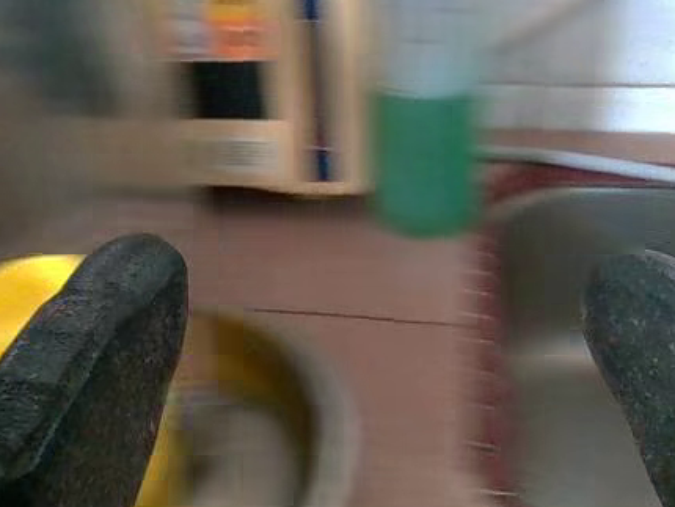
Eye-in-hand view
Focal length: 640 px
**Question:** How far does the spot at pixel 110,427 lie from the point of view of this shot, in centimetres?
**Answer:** 7.2 centimetres

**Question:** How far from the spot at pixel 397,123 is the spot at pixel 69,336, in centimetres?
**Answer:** 27.5 centimetres

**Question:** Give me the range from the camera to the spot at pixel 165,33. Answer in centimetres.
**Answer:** 33.0 centimetres

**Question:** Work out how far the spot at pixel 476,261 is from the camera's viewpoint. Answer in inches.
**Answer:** 13.2 inches

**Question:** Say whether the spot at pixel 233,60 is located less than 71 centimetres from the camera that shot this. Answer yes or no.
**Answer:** yes

